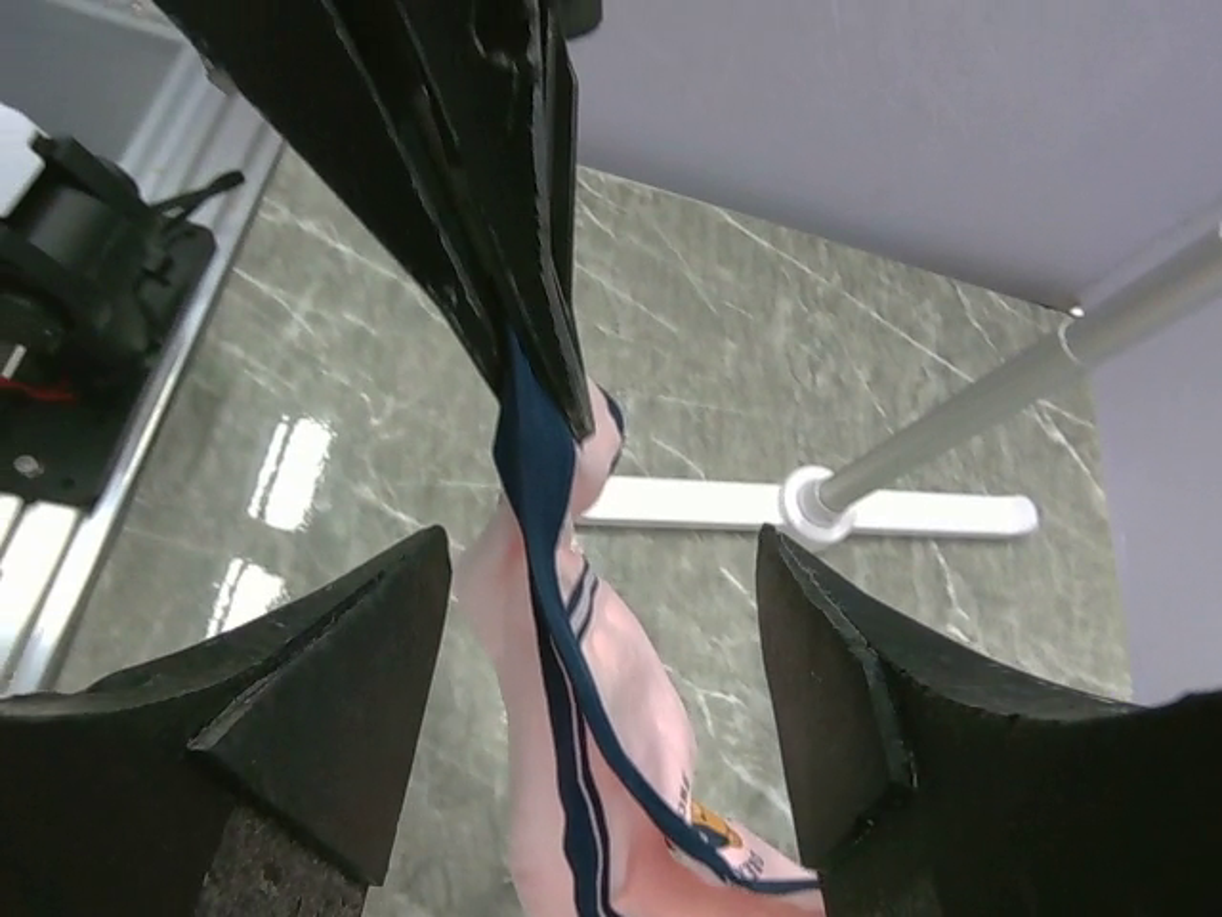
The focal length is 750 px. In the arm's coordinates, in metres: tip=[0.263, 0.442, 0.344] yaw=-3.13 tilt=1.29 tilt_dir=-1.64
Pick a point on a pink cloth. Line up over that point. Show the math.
Pink cloth: at (592, 854)
Going straight down, the gripper lands at: (586, 562)
Error right in the image ≈ 0.009 m
Error up in the image ≈ -0.058 m
Image right, in the arm's axes = (cos(yaw), sin(yaw)) = (cos(-3.13), sin(-3.13)) = (-1.000, -0.012)
Image up, in the arm's axes = (-sin(yaw), cos(yaw)) = (0.012, -1.000)
Move = error right × image right + error up × image up = 0.009 × (-1.000, -0.012) + (-0.058) × (0.012, -1.000) = (-0.010, 0.058) m
Goal = tip + move = (0.263, 0.442) + (-0.010, 0.058) = (0.253, 0.500) m
Length of the move = √((-0.010)² + 0.058²) = 0.059 m
Lined up before moving (within 0.02 m)? 0.059 ≥ 0.02, so no
